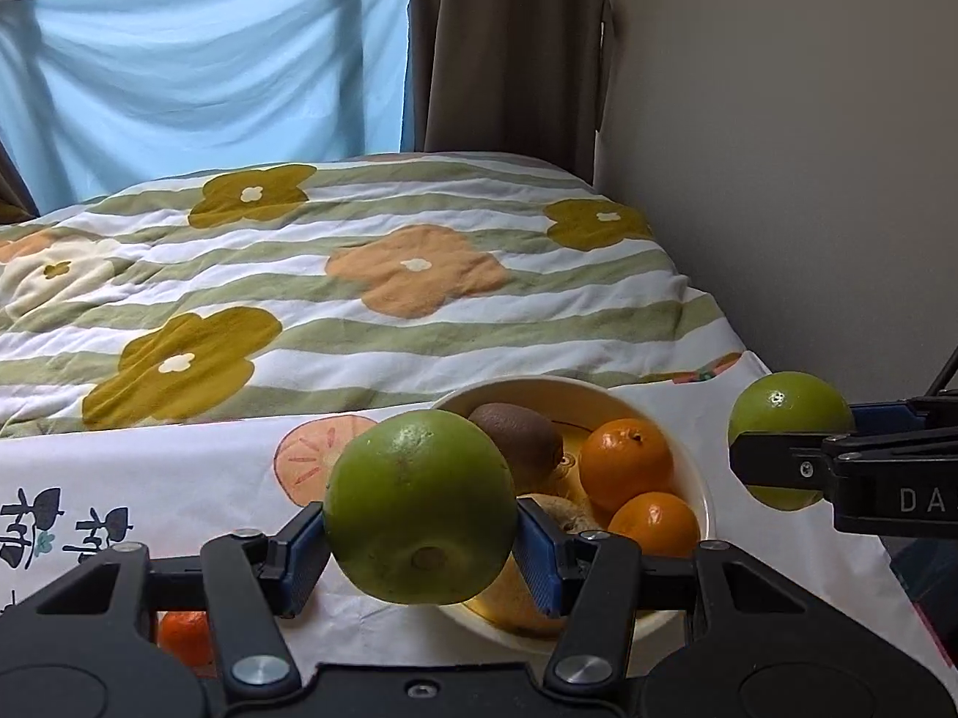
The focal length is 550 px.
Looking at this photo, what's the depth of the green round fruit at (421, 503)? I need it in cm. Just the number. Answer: 11.9
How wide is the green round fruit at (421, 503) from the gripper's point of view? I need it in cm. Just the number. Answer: 4.6
